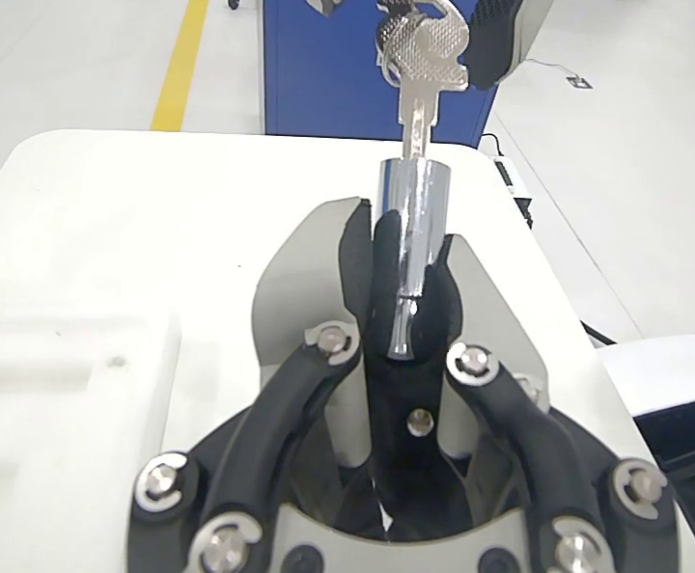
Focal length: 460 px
The distance from the silver key near (422, 49) to the point at (612, 30) is 159.9 inches.
The segment joining the point at (37, 105) and the chrome cylinder lock near (414, 200) has a length of 78.9 inches.
The distance from the point at (495, 544) to the point at (90, 467) is 12.3 inches.
The scene depth at the chrome cylinder lock near (414, 200) is 4.4 inches.
The depth of the point at (37, 105) is 65.4 inches.
